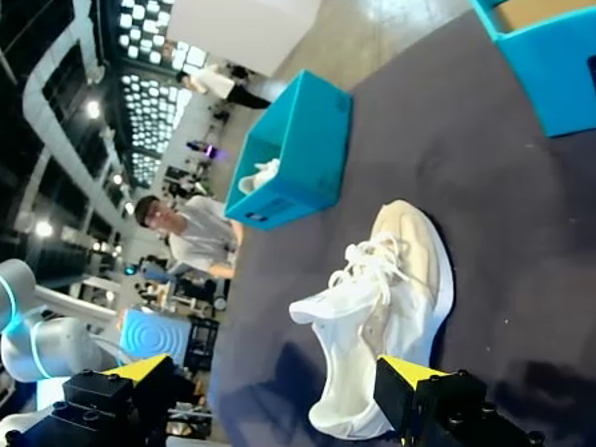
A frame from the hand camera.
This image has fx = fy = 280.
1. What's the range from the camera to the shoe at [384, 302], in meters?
0.245
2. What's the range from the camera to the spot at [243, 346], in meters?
0.728
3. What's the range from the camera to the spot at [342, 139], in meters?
0.591
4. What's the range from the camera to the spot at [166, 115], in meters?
6.622
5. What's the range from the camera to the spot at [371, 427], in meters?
0.216
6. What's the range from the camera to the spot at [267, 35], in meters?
4.627
